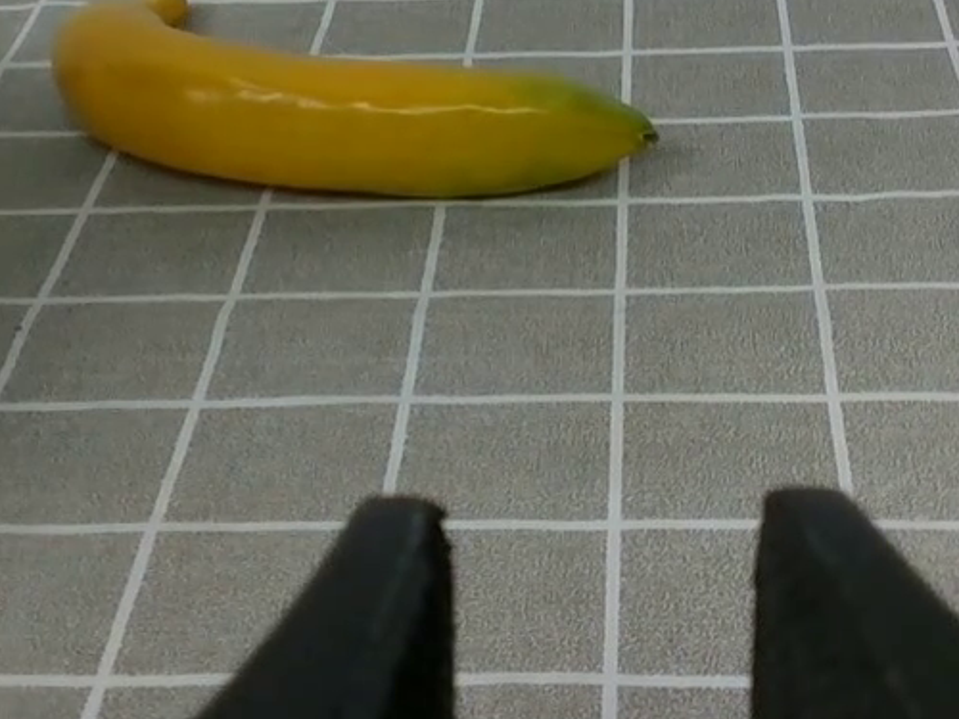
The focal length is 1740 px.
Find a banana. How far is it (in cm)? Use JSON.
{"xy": [353, 125], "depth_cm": 45.1}
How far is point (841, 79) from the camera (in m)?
0.507
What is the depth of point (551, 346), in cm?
40.2
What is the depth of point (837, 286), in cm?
41.6
